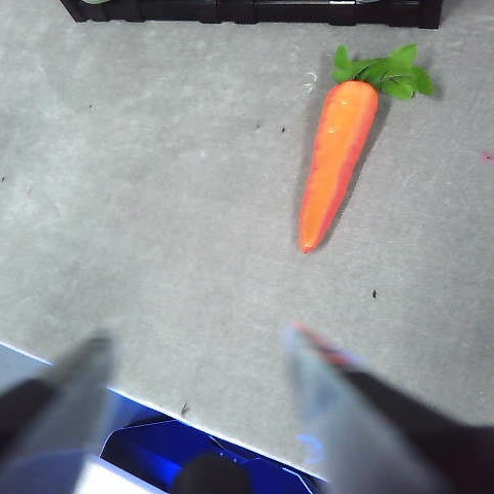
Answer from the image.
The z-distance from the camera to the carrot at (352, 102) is 14.0 inches.
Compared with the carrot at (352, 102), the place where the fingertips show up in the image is lower.
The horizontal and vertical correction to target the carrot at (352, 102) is 4.5 inches to the right and 1.8 inches up.
